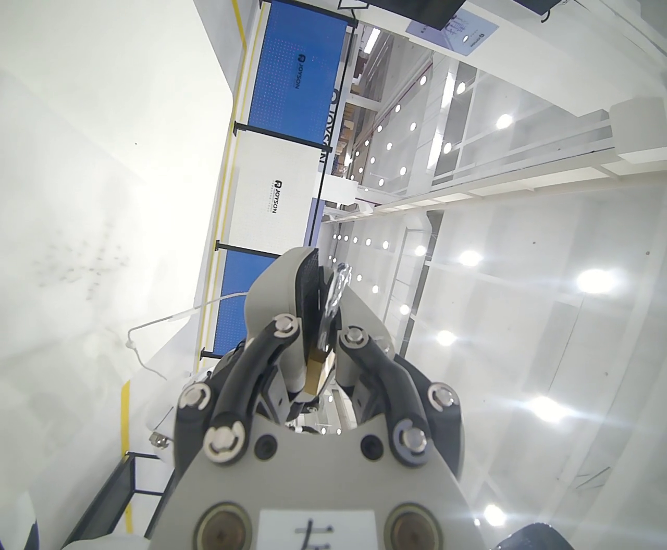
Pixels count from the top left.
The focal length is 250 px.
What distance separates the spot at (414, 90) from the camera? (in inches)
I'd estimate 223.6 in.

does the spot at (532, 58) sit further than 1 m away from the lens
yep

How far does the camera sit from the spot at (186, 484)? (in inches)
Roughly 2.1 in.

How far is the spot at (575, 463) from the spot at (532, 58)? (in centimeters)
Somewhere around 486.9 cm.

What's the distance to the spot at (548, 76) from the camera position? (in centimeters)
About 255.8 cm from the camera.

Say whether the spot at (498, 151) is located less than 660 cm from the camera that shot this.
yep

